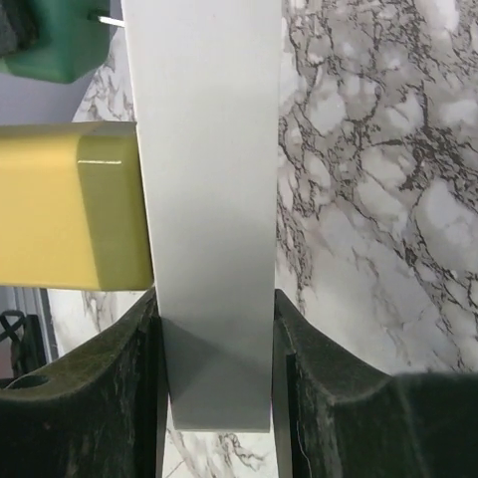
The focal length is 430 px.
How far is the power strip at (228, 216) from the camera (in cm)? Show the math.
True span ≈ 3.0 cm
Edges: (147, 216), (274, 216)
Span in pixels = 274 − 147 = 127 px
Distance from the camera = focal length × true span / span in pixels = 430 × 3.0 / 127 = 10.2 cm
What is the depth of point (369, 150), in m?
0.208
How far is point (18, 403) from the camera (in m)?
0.044
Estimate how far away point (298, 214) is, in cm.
23.6
